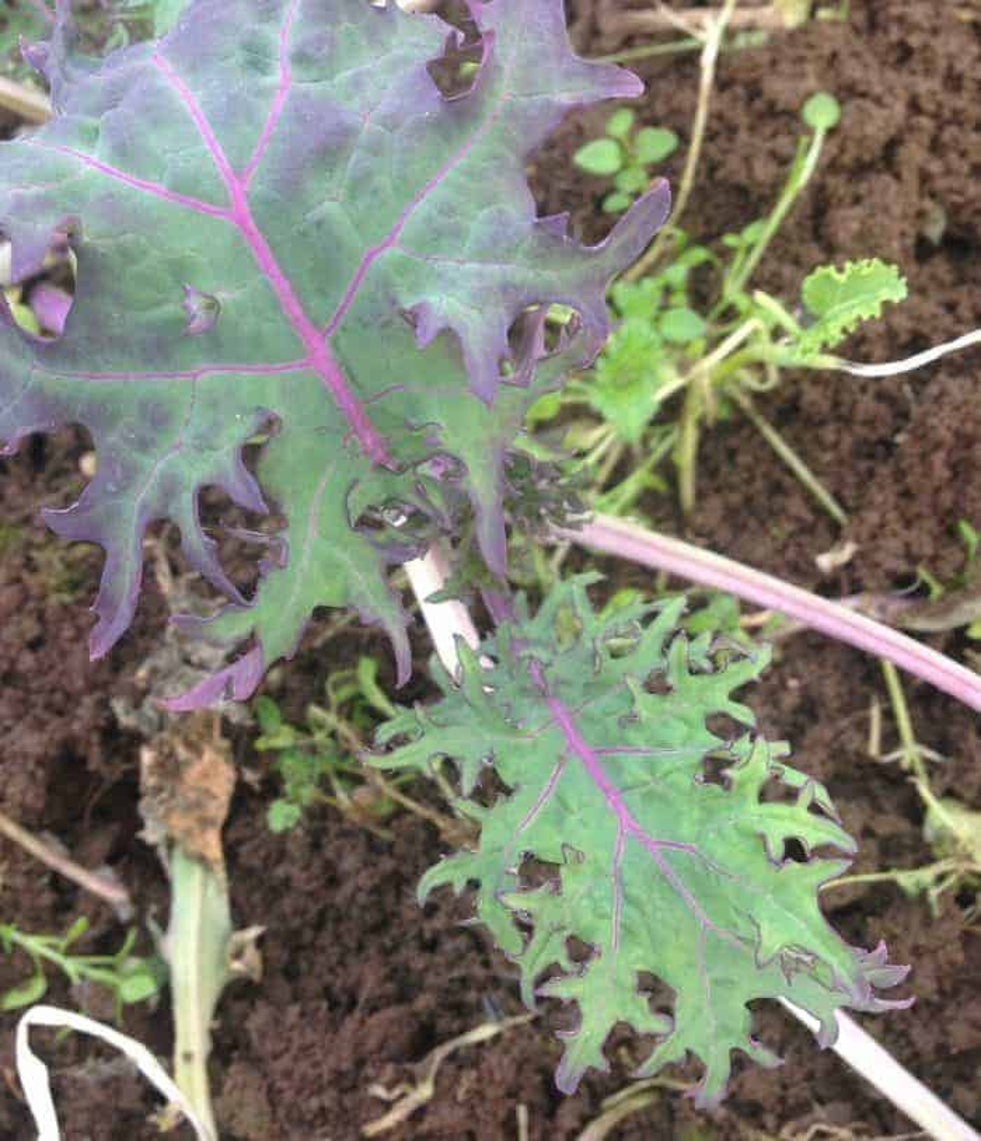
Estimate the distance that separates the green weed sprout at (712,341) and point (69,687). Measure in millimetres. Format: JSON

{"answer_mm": 174}

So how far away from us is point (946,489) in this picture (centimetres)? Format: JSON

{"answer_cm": 43.9}

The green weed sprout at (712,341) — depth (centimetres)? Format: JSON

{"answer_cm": 46.4}

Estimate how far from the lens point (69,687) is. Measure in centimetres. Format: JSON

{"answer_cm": 44.5}

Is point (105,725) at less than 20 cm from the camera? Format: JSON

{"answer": false}

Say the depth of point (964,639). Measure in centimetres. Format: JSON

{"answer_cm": 43.8}

